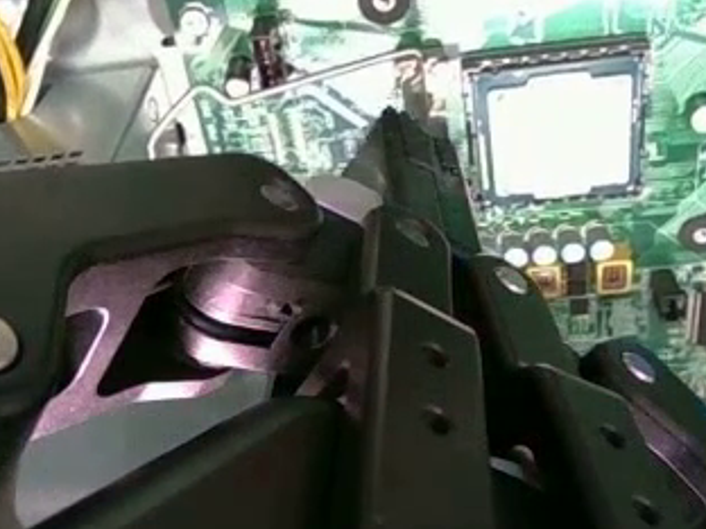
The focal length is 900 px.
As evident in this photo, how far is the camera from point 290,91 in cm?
21.7

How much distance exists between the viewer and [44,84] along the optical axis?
222mm

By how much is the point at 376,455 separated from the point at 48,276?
3.4cm

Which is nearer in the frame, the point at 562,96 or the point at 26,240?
the point at 26,240

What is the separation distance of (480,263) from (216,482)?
0.215 ft

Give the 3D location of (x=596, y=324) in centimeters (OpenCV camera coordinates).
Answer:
(7.0, 1.7, 26.0)

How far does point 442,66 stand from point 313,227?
0.351 ft

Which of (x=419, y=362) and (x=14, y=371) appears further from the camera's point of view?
(x=419, y=362)

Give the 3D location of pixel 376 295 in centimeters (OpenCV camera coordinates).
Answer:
(0.3, 0.3, 10.0)

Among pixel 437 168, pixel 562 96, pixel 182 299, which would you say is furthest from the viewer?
pixel 562 96

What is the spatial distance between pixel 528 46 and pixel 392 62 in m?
0.032

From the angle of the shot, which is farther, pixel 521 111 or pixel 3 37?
pixel 521 111

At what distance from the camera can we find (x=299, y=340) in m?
0.112

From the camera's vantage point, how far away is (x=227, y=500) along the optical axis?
74mm

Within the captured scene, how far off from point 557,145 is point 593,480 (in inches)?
5.51

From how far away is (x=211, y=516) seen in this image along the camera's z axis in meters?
0.071

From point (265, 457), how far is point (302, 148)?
0.154 m

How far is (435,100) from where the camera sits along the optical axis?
0.702ft

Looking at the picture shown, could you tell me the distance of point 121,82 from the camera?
8.59 inches

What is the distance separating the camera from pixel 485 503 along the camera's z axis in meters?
0.077

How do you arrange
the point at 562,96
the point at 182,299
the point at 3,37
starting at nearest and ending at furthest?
1. the point at 182,299
2. the point at 3,37
3. the point at 562,96

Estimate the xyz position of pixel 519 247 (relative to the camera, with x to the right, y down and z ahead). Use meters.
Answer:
(0.044, -0.005, 0.236)

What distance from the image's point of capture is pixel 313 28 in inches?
8.11
